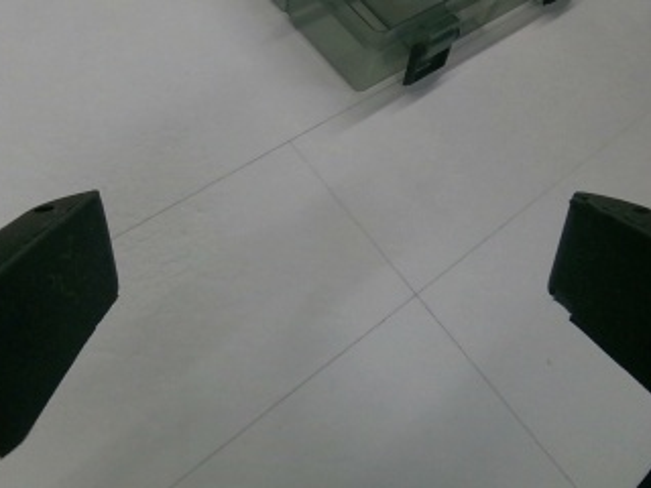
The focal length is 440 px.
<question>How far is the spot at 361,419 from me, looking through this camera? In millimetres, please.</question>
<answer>167 mm</answer>
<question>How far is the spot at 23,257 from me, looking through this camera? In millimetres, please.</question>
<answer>62 mm</answer>
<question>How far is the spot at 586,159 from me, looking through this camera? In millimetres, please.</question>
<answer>235 mm</answer>
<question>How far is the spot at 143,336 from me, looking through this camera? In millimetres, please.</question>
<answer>165 mm</answer>
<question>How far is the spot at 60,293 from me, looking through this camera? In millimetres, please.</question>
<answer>70 mm</answer>
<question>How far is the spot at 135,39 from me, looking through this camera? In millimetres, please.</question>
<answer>219 mm</answer>
